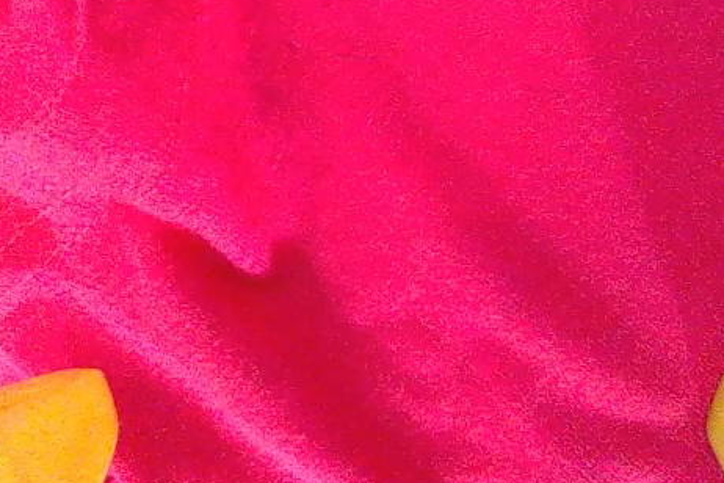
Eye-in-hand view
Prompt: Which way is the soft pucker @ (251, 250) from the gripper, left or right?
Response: left

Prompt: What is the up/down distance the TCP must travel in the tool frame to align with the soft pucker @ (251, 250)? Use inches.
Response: up 0.6

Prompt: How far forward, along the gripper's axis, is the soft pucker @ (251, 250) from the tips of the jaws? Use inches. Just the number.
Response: 0.7

